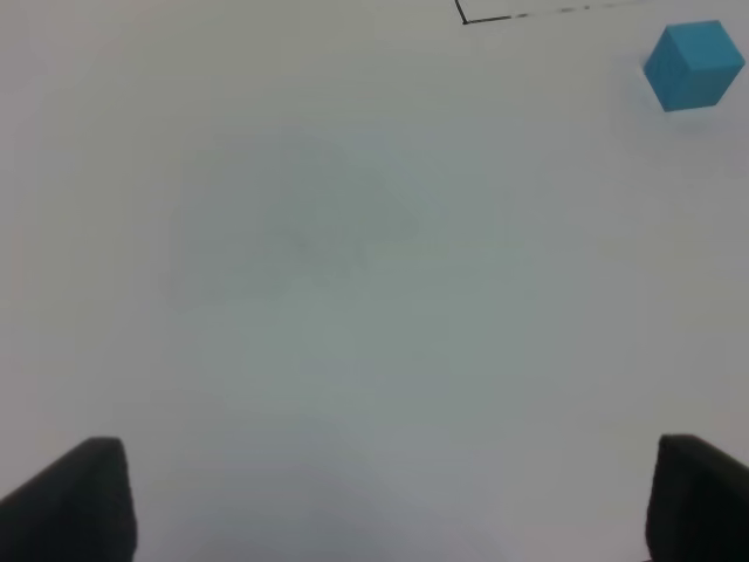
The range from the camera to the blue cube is 0.466 m.
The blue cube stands 0.041 m high.
